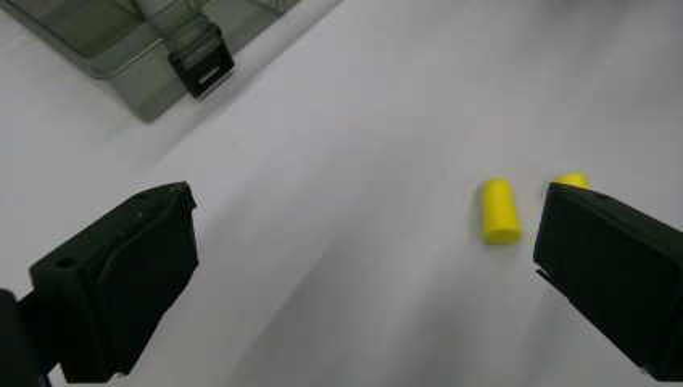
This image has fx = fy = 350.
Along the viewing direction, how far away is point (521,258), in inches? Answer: 5.0 in
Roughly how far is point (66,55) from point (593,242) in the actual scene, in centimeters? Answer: 18.7 cm
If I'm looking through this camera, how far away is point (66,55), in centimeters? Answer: 14.0 cm
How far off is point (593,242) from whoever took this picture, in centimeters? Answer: 6.7 cm
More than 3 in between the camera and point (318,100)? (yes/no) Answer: yes
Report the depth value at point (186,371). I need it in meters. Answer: 0.117 m
